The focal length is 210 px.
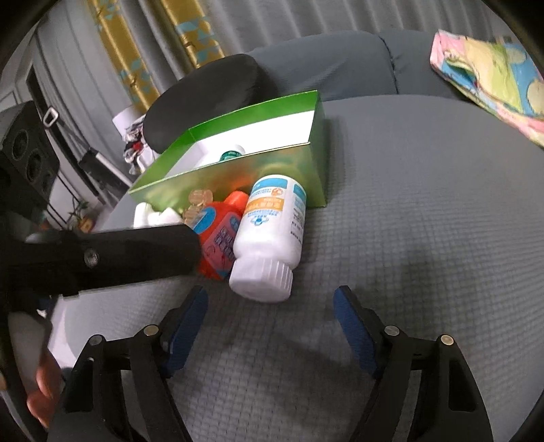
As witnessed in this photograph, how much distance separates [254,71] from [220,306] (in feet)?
1.476

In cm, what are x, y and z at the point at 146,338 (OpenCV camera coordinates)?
(-4.7, 4.1, 6.3)

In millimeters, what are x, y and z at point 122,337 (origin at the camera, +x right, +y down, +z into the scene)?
(-161, 114, 166)

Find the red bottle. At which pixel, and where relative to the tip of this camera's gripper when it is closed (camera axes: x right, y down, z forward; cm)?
(221, 238), offset (-4.0, -3.2, 3.8)

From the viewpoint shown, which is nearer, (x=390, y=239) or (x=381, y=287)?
(x=381, y=287)

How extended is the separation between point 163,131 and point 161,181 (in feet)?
1.201

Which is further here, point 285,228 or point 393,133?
point 393,133

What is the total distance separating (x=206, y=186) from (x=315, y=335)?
0.171 meters

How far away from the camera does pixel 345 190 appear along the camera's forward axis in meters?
0.203

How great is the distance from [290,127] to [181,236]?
0.321 meters

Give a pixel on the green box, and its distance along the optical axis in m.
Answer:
(238, 183), 0.195 m

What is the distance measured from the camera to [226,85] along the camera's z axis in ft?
1.251

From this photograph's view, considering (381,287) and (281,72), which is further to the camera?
(281,72)

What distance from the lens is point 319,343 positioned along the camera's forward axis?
0.390 feet

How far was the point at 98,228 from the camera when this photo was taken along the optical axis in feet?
5.182

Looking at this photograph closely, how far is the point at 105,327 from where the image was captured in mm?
182

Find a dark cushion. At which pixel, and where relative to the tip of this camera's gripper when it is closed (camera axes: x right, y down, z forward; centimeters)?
[204, 95], offset (-16.1, -37.0, 28.4)

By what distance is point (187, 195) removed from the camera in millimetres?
224

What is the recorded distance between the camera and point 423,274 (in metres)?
0.120

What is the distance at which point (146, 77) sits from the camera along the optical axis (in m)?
0.818
